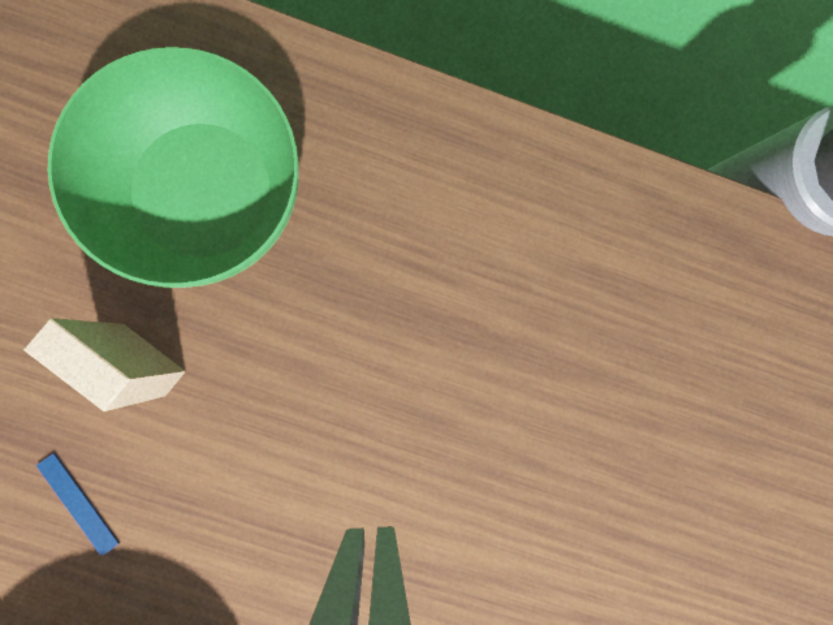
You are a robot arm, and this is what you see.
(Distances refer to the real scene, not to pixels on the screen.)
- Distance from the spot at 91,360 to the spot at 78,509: 134 millimetres
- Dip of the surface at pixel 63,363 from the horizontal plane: 0 degrees
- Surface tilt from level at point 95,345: 89 degrees
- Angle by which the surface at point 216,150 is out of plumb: 90 degrees
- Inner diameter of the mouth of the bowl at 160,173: 131 millimetres
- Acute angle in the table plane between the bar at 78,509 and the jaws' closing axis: 57 degrees
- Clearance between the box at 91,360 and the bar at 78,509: 68 millimetres
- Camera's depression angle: 84 degrees
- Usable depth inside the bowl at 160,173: 51 millimetres
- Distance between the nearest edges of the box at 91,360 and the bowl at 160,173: 31 millimetres
